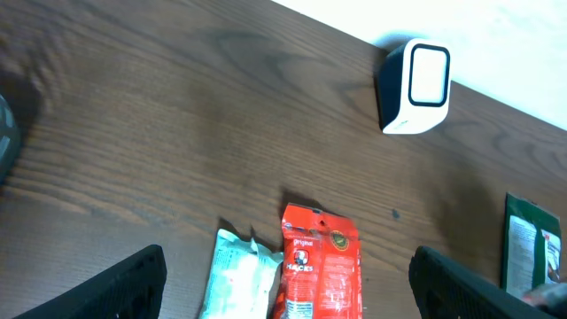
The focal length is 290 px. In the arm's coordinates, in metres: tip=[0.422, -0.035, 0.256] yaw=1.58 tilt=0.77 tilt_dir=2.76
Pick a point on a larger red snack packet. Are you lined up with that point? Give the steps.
Larger red snack packet: pixel (320, 293)
Where the gripper would land if it went straight down: (204, 239)
Offset right in the picture: about 0.130 m
Offset up in the picture: about -0.060 m
Picture right, in the arm's axes = (cos(yaw), sin(yaw)) = (cos(1.58), sin(1.58)) = (-0.009, 1.000)
Picture up, in the arm's axes = (-sin(yaw), cos(yaw)) = (-1.000, -0.009)
Move = offset right * picture right + offset up * picture up = 0.130 * (-0.009, 1.000) + (-0.060) * (-1.000, -0.009) = (0.059, 0.131) m
Target = tip + move = (0.422, -0.035) + (0.059, 0.131) = (0.481, 0.096) m
Distance to move = sqrt(0.059^2 + 0.131^2) = 0.144 m
Lined up (within 0.02 m)? 0.144 >= 0.02, so no
